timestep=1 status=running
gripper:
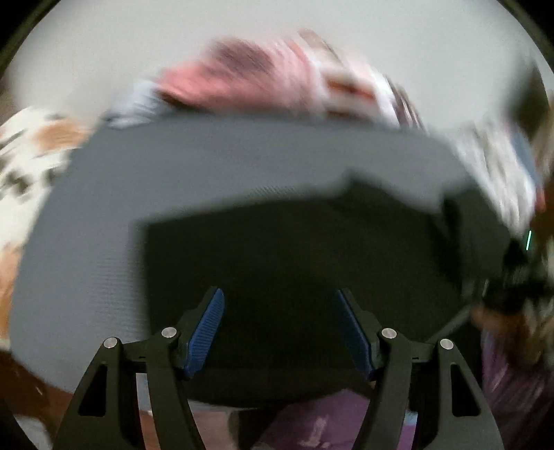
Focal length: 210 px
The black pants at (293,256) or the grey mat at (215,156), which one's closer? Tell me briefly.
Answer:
The black pants is in front.
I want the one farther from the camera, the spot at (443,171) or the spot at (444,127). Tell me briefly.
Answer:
It would be the spot at (444,127).
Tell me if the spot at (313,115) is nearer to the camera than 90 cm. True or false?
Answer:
true
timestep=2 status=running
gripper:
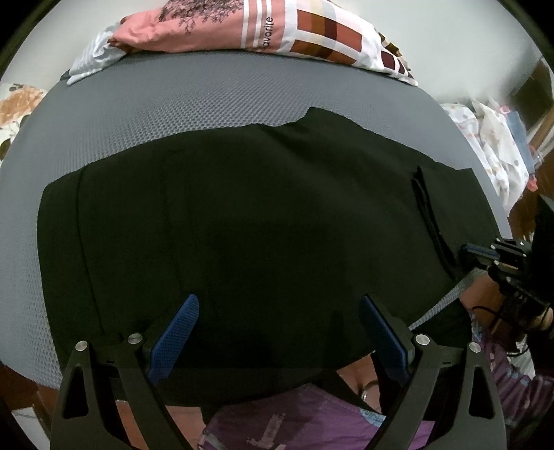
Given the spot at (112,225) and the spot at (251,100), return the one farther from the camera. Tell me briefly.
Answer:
The farther one is the spot at (251,100).
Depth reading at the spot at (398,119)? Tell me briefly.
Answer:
Estimated at 30.7 cm.
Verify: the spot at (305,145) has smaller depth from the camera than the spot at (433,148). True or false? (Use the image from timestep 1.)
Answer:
true
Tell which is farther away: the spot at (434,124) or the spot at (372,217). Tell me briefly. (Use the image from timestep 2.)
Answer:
Farther: the spot at (434,124)
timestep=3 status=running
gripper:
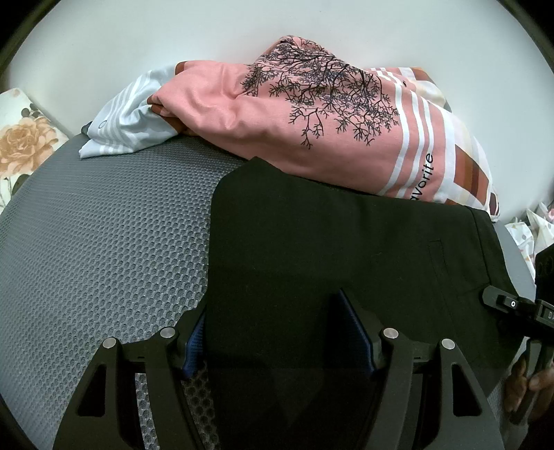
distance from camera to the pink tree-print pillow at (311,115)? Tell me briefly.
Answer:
The pink tree-print pillow at (311,115) sits about 17.4 cm away.
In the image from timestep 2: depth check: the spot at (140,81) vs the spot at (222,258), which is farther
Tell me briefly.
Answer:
That would be the spot at (140,81).
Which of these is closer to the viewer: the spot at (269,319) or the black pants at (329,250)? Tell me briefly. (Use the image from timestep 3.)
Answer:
The spot at (269,319), I think.
